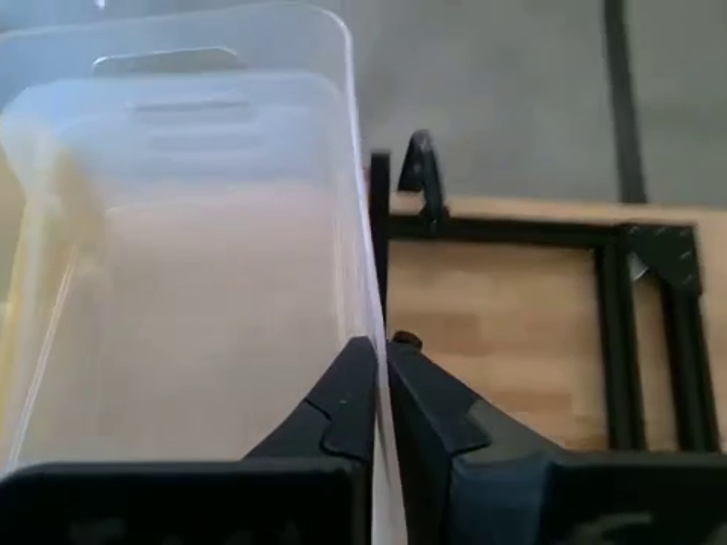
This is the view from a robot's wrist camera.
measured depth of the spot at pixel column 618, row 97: 139 centimetres
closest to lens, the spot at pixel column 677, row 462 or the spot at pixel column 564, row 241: the spot at pixel column 677, row 462
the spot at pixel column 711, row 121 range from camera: 138 centimetres
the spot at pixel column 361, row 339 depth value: 10 centimetres
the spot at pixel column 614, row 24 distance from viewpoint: 146 centimetres
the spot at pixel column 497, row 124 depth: 135 centimetres
